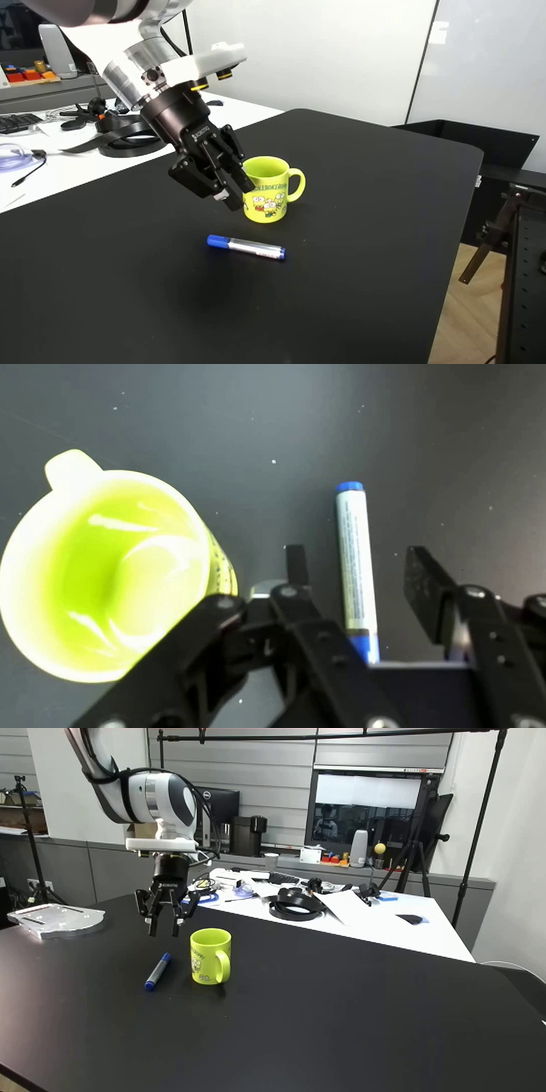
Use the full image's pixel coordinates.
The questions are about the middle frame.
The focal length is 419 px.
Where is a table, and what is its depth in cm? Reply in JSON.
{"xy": [257, 392], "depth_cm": 29.8}
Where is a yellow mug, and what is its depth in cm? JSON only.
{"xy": [103, 574], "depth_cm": 24.9}
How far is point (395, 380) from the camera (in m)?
0.297
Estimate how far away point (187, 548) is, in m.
0.262
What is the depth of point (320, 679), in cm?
8.3
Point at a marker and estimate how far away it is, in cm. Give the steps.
Pixel: (357, 571)
Endpoints: (340, 574), (372, 572)
Span in pixels = √((372 - 340)² + (574 - 572)²) = 32 px
Real span ≈ 1.9 cm
Distance from the camera = focal length · real span / span in pixels = 419 · 1.9 / 32 = 24.9 cm
